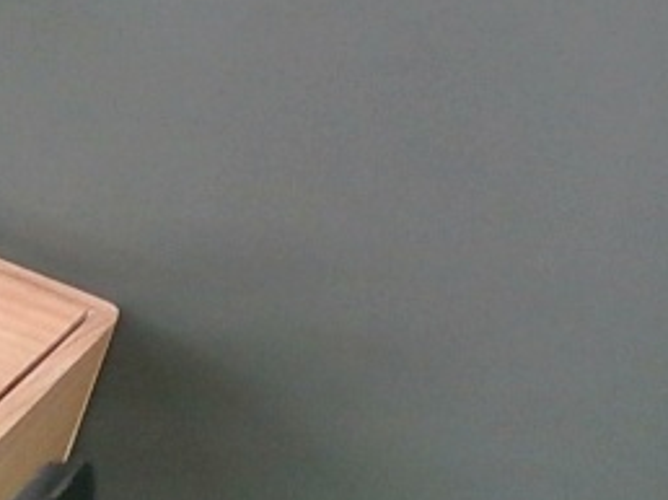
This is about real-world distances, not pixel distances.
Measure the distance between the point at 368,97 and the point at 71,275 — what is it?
225mm

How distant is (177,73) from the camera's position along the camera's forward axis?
1.992ft

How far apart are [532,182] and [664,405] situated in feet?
0.568

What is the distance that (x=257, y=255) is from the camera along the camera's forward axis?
25.20 inches

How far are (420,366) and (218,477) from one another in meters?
0.159

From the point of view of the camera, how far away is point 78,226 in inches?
25.57

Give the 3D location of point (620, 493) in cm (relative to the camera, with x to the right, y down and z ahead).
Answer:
(19.0, 16.0, 66.4)

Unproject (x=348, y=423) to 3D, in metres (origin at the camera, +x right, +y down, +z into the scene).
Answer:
(0.011, 0.112, 0.672)

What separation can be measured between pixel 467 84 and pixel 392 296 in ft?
0.472

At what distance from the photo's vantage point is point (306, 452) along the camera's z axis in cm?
68.3

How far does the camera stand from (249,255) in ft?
2.103

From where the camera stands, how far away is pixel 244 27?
591 millimetres

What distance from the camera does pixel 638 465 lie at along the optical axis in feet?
2.149

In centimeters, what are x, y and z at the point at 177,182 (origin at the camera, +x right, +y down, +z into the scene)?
(-9.5, -4.3, 63.1)

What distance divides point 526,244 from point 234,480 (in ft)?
0.837

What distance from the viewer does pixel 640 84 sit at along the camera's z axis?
1.875 ft

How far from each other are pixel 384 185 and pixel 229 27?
13.3cm

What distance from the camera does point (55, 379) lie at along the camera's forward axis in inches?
22.64
